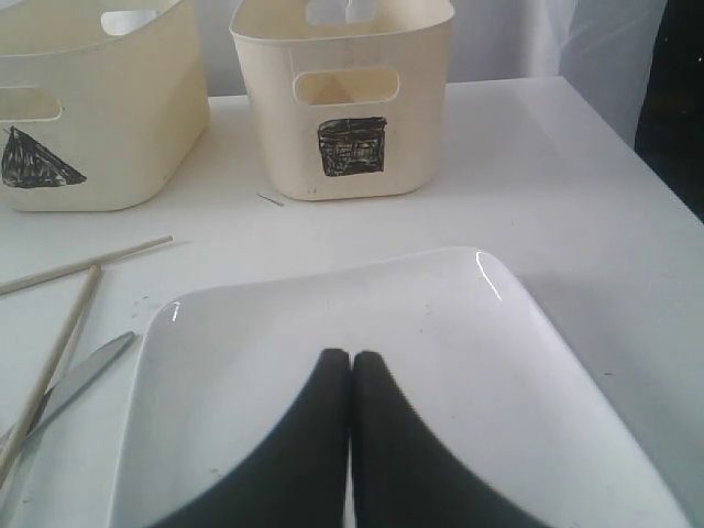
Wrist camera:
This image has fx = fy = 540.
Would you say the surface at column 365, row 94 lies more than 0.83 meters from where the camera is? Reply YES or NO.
NO
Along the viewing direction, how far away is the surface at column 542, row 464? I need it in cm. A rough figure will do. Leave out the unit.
28
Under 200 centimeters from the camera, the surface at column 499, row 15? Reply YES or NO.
YES
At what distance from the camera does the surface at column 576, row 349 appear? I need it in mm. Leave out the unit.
338
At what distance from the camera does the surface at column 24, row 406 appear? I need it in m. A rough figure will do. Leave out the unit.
0.33
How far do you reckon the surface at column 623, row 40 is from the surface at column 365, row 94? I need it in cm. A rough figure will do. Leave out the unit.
39
